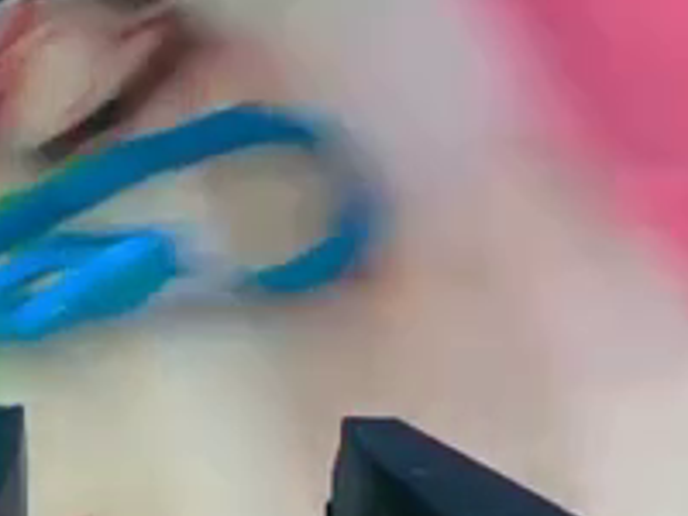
Looking through the camera, the bin at (686,12) is about 295 mm away.
The camera is separated from the point at (221,111) by 347 mm.
From the point at (221,111) to the bin at (686,12) it is 130 mm.
The point at (627,84) sits 293 mm from the camera.
Comparing the point at (84,345) and the point at (438,383), the smaller distance from the camera belongs to the point at (438,383).
In this image, the depth of the point at (524,163) is roughly 295 mm.
The point at (424,180) and the point at (627,84) sit about 53 mm from each other.
The point at (84,345) and the point at (321,380) are 86 mm apart.
